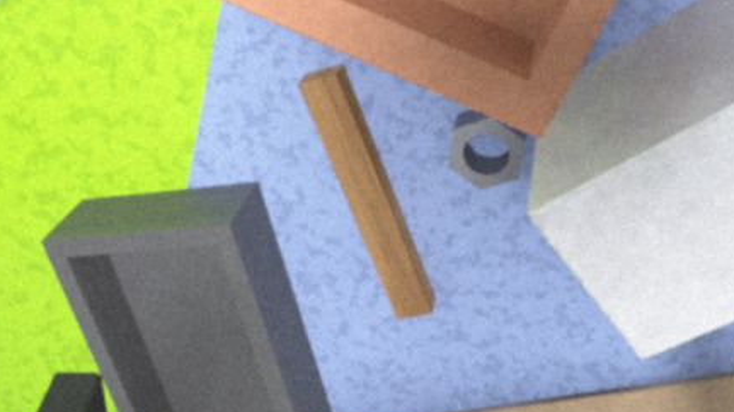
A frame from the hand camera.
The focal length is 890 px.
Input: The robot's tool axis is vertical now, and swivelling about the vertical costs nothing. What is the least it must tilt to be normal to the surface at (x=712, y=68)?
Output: 90 degrees.
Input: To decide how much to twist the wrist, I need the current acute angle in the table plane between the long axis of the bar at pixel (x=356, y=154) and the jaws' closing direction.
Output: 69 degrees.
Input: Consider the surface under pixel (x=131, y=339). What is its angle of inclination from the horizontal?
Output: 89 degrees.
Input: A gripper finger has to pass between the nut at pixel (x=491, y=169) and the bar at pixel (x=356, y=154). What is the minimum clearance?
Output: 18 millimetres.
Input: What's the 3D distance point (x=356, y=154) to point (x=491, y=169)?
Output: 31 millimetres.
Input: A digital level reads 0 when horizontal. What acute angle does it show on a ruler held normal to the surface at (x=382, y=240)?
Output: 90 degrees.
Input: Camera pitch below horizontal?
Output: 56 degrees.
